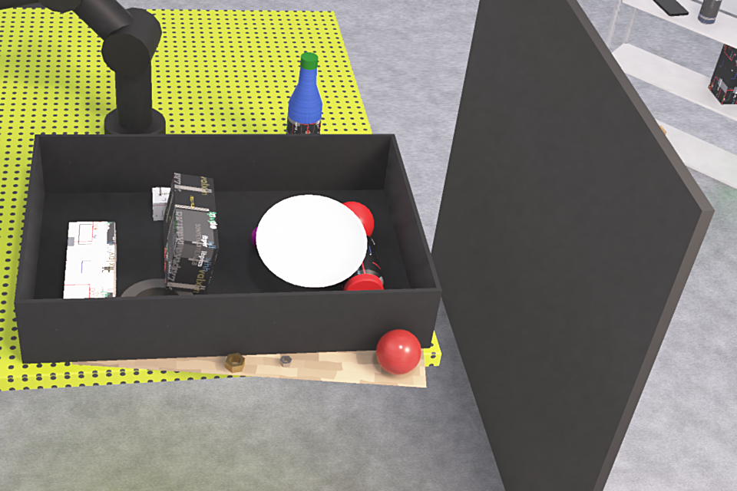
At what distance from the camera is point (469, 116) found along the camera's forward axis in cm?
262.2

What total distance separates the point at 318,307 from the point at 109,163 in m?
0.497

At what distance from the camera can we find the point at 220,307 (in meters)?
1.547

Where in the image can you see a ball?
(398, 351)

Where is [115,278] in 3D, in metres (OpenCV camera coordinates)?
(-0.391, 0.052, 1.687)

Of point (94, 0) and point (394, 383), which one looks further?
point (94, 0)

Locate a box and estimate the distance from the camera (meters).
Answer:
[90, 260], 1.634 meters

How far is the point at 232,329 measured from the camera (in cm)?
158.0

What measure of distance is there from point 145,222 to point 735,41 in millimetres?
2130

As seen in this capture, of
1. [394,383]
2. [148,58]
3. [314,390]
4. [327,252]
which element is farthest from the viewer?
[314,390]

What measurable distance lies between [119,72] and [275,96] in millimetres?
380

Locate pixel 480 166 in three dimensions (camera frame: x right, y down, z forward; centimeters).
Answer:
(26.1, -18.6, 255.2)

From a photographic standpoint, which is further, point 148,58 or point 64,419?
point 64,419

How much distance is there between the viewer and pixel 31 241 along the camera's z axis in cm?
163.8

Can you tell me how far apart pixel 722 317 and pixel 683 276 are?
144.3 centimetres

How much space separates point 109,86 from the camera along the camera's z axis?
2.125 m

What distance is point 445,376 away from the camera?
2702 millimetres

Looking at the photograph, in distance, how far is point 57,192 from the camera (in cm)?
185.4

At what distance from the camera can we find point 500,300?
7.997 feet
